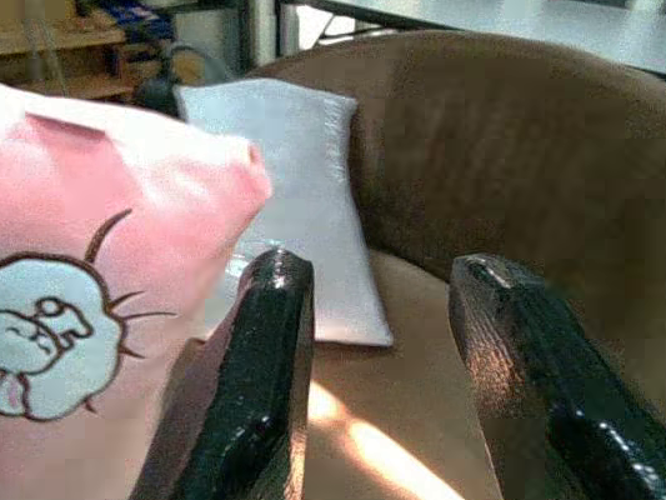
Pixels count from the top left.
How far away does the point at x=562, y=168 sit from the point where this was shot?
Options: 66.5cm | 95.2cm | 136.4cm
66.5cm
Of the point at x=208, y=351 and the point at x=369, y=130, which one is farther from the camera?
Options: the point at x=208, y=351 | the point at x=369, y=130
the point at x=369, y=130
Please compare the point at x=330, y=79 and the point at x=325, y=160 and say which is nearer to the camera.
Options: the point at x=330, y=79 | the point at x=325, y=160
the point at x=325, y=160
